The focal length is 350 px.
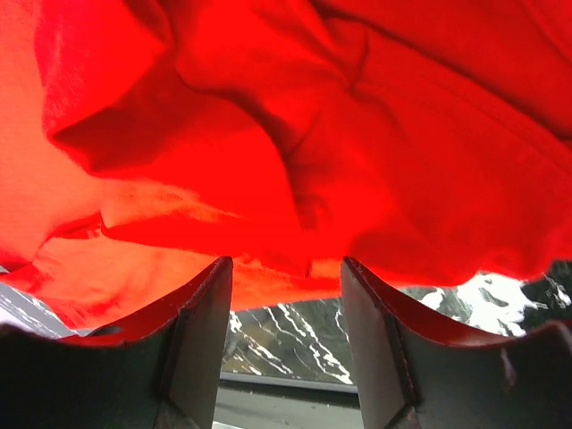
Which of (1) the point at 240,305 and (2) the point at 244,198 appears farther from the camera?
(1) the point at 240,305

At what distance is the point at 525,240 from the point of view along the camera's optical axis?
125mm

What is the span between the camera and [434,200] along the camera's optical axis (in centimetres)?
13.2

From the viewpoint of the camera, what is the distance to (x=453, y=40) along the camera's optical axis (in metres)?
0.098

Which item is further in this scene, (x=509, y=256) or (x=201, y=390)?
(x=509, y=256)

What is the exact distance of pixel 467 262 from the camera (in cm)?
13.5

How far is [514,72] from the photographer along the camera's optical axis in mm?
98

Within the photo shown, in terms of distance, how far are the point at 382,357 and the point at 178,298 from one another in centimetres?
5.6

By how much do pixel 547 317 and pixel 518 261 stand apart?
1.64 inches

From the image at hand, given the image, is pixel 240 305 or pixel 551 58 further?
pixel 240 305

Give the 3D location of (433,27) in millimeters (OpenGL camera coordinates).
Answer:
(41, 54, -98)

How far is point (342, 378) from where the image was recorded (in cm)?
27.0

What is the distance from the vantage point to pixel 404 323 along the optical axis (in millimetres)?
77

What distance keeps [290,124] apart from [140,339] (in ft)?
0.307

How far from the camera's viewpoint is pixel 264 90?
0.420ft

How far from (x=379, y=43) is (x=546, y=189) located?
0.072 metres

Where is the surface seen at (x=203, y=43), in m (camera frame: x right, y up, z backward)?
(-0.031, 0.062, -0.124)

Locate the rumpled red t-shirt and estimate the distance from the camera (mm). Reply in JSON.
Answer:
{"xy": [314, 135], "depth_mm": 133}
